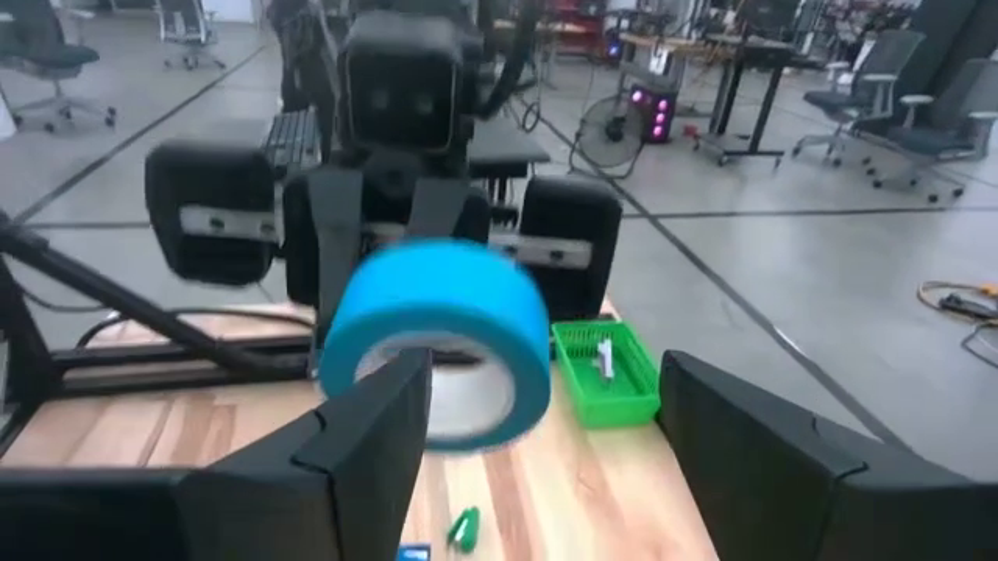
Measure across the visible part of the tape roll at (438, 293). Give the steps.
Real size ≈ 5.9 cm
Edge pixels: (345, 291), (550, 393)
Size in pixels = √((550 - 345)² + (393 - 291)²) = 229 px
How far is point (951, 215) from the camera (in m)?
3.74
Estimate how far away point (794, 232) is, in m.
3.33
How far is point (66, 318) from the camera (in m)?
0.71
